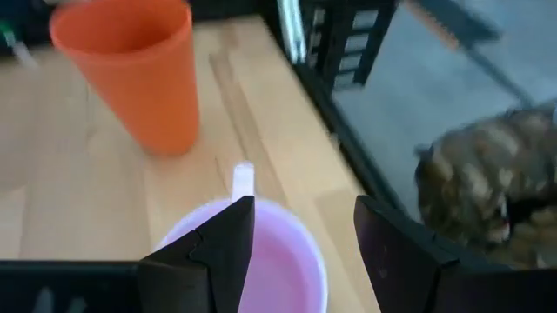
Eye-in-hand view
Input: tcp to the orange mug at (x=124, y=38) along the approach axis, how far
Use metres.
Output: 0.153
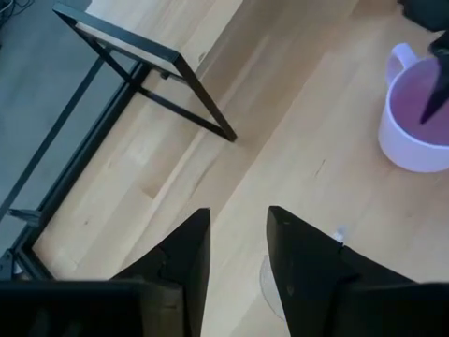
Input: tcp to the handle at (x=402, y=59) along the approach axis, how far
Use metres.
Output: 0.200
